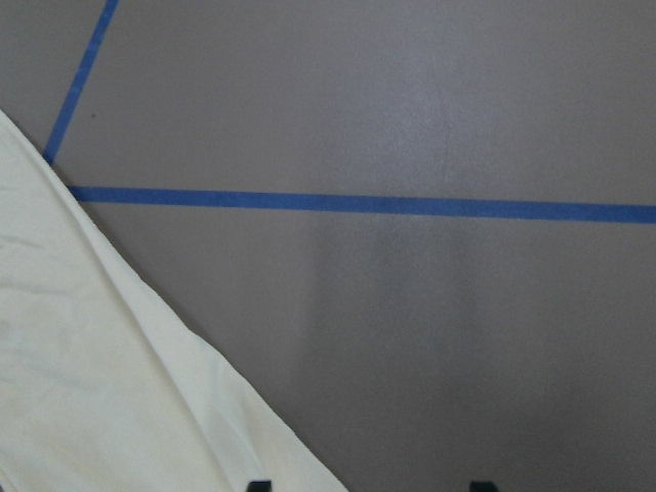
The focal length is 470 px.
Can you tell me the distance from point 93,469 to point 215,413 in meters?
0.062

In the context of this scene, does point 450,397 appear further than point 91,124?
No

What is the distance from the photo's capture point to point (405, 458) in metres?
0.205

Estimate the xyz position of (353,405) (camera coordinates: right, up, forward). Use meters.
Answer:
(0.011, -0.073, 0.216)

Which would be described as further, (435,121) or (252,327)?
(435,121)

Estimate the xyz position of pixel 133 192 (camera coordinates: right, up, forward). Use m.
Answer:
(-0.114, 0.031, 0.276)

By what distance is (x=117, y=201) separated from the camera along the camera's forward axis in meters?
0.275

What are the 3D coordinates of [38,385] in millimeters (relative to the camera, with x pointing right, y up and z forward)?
(-146, -71, 237)

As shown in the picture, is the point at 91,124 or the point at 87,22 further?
the point at 87,22

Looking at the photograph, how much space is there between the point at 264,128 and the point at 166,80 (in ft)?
0.265

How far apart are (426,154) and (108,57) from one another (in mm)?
227

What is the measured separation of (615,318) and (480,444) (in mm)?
85

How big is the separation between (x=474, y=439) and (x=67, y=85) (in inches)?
12.81

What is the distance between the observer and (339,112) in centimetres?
28.0

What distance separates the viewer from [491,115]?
266mm

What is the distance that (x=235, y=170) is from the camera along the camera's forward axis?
10.76 inches

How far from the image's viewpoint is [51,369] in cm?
24.0

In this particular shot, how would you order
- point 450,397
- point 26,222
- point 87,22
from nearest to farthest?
point 450,397 → point 26,222 → point 87,22

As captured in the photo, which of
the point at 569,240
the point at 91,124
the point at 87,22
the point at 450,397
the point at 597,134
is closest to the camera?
the point at 450,397

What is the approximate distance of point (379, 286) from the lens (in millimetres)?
236

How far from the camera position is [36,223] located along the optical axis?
27.5cm

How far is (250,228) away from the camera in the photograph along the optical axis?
0.258 m

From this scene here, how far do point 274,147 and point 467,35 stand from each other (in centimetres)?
13.8
